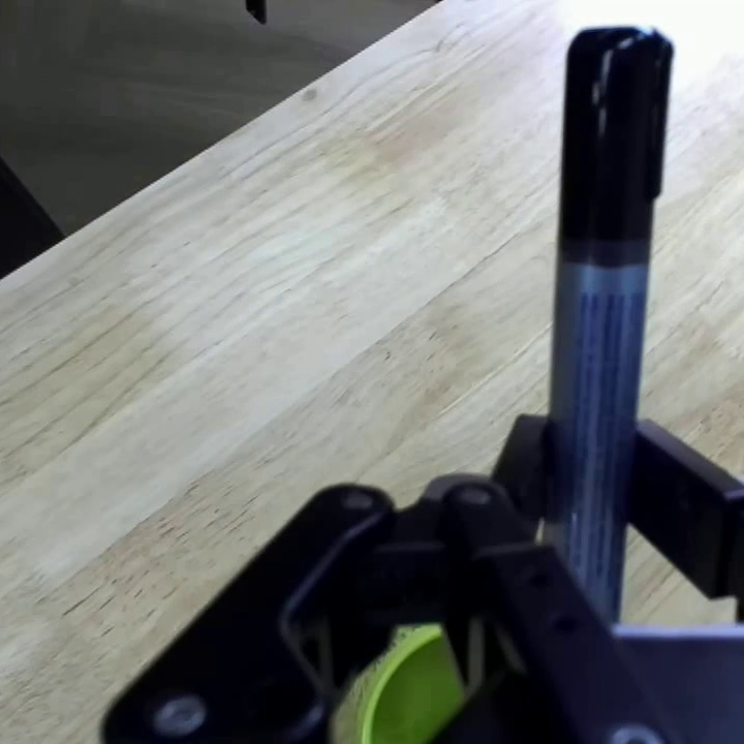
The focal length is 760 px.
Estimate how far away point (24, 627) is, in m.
0.352
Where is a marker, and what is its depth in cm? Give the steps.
Location: (608, 311)
Edges: (554, 319), (645, 327)
Size in pixels = √((645 − 554)² + (327 − 319)²) = 91 px
Physical size ≈ 1.8 cm
Depth = focal length × physical size / size in pixels = 760 × 1.8 / 91 = 15.0 cm
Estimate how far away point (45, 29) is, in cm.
109.6
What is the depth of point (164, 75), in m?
1.122
